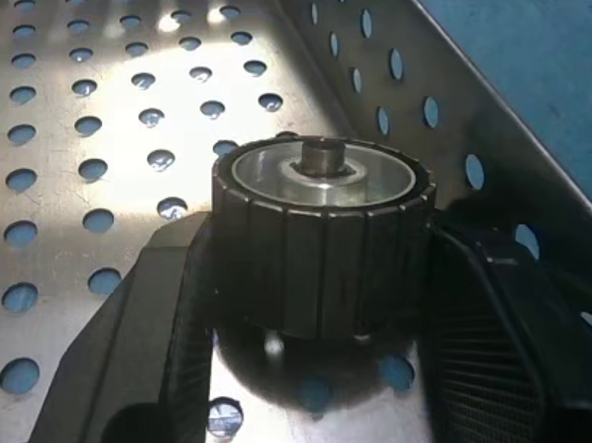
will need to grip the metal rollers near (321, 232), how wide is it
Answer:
Somewhere near 1.4 in.
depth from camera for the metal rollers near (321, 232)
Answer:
The metal rollers near (321, 232) sits about 3.5 in away.
